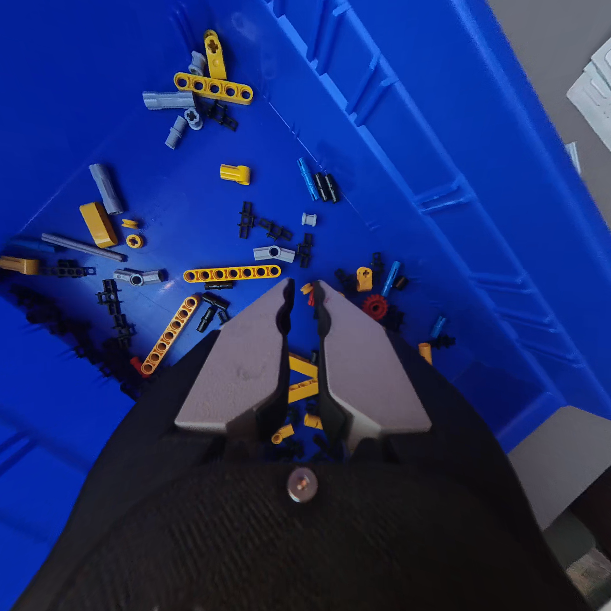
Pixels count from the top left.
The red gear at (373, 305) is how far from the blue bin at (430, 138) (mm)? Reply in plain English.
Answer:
Approximately 101 mm.
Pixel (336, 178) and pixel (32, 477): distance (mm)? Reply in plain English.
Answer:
I get 197 mm.
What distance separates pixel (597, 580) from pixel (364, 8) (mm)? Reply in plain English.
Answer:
roughly 2670 mm
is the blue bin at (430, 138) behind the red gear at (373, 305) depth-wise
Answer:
no
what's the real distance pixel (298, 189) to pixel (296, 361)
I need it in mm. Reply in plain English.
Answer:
Just about 106 mm.
